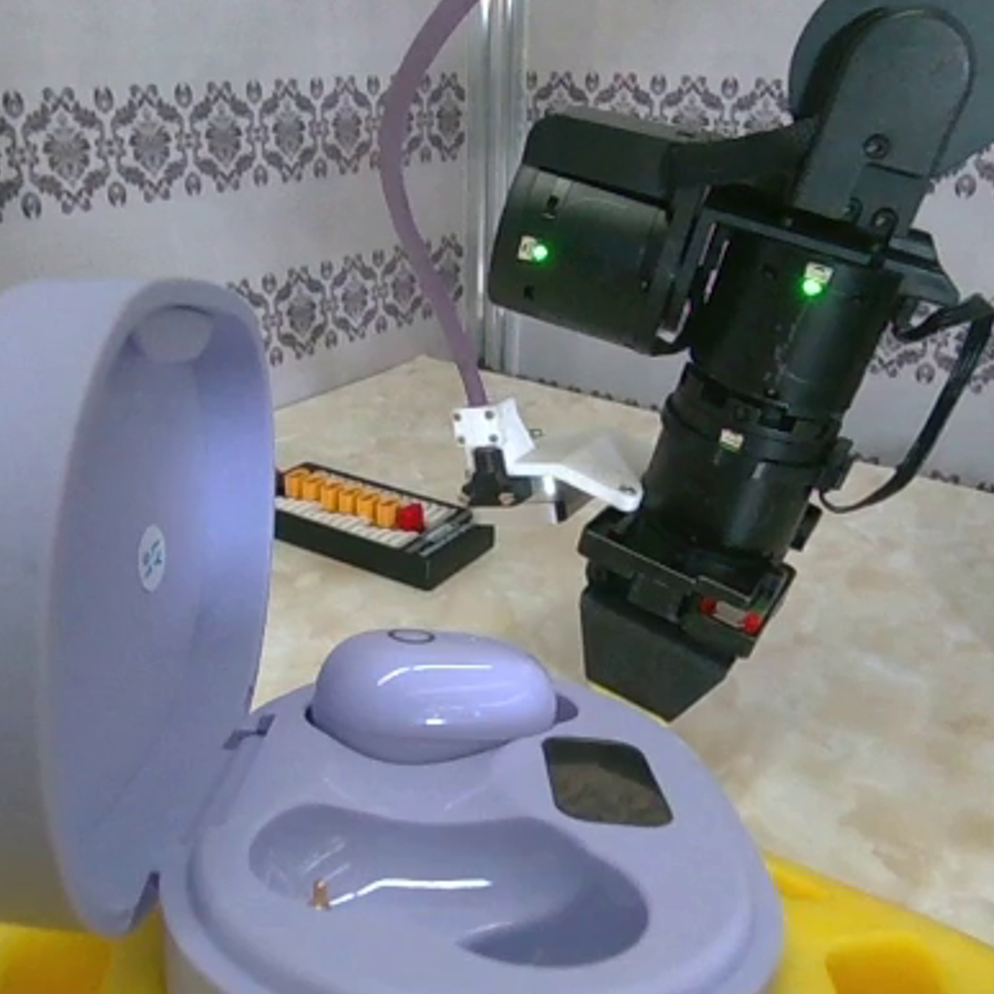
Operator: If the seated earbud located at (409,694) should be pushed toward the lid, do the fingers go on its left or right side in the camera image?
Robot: right
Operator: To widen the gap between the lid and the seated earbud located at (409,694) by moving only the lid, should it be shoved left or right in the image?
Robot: left
